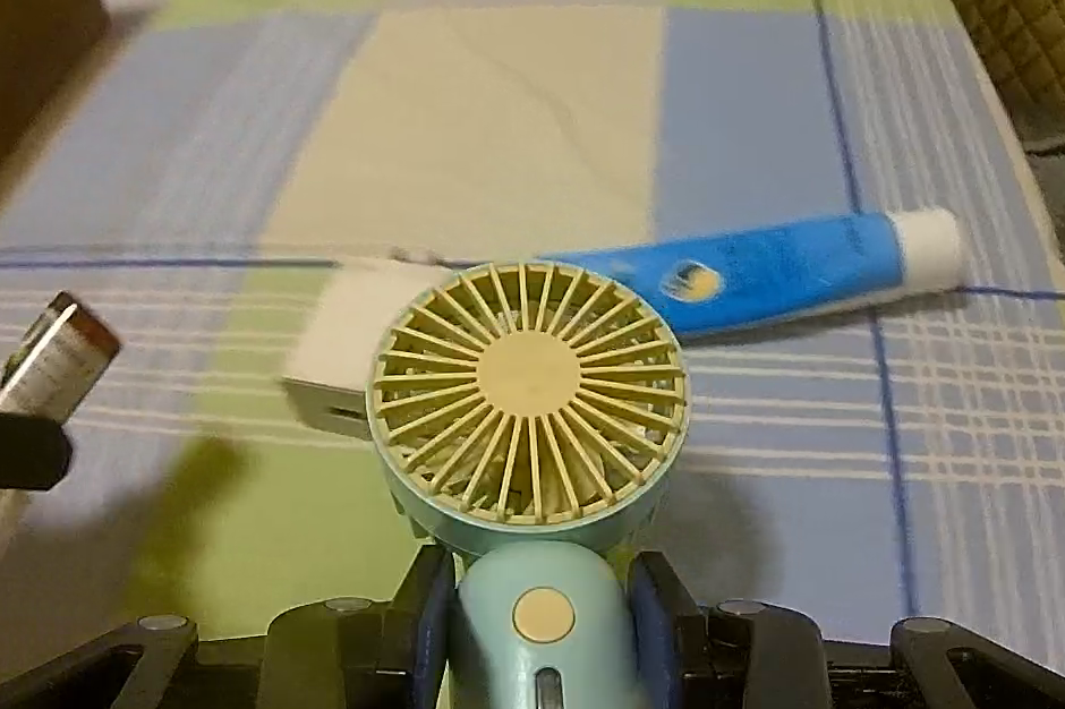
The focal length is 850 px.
Input: Would an on-camera flash light the blue tube at (760, 275) more strongly than the small fan at (528, 398)?
Output: no
Input: A robot reported the small fan at (528, 398) as the less distant object compared with the blue tube at (760, 275). Was that report accurate?
Output: yes
Input: If a loop walks image rows from top to bottom, which of the small fan at (528, 398) or the blue tube at (760, 275) does it hit first?
Output: the blue tube
Input: If you average the pixel positions of the blue tube at (760, 275) and the small fan at (528, 398), is the result to the right or left of the blue tube at (760, 275)?
Output: left
Input: Horizontally in the camera view, the space between the blue tube at (760, 275) and the small fan at (528, 398) lies on which side of the blue tube at (760, 275), right or left?
Output: left
